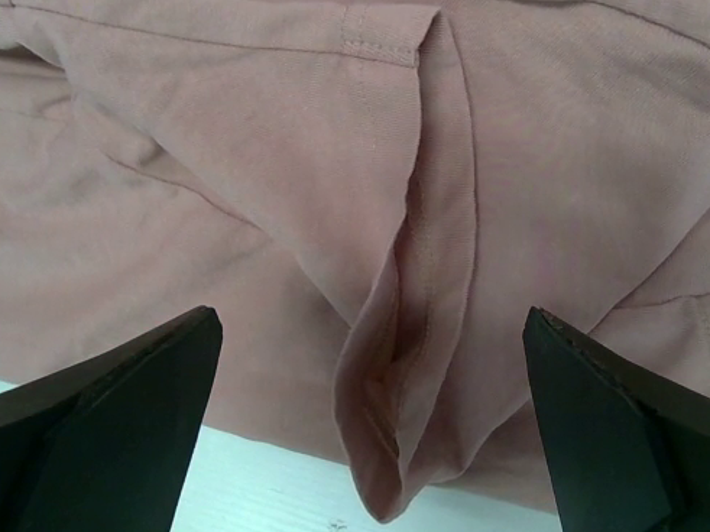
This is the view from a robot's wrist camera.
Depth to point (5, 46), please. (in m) From where the picture was taken, point (5, 46) is about 0.194 metres away.
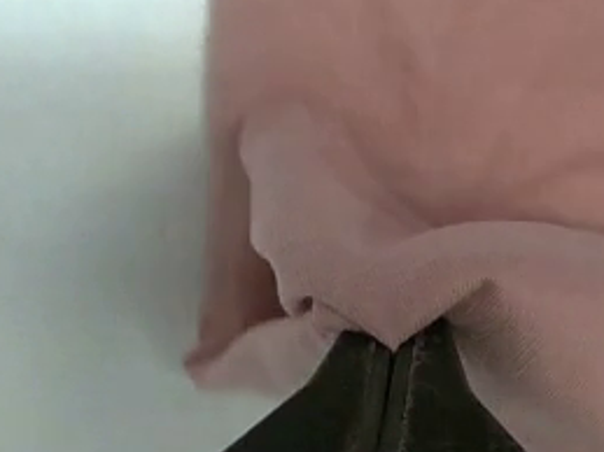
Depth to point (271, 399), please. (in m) From where the picture was taken, point (271, 399) is about 0.322 metres away.
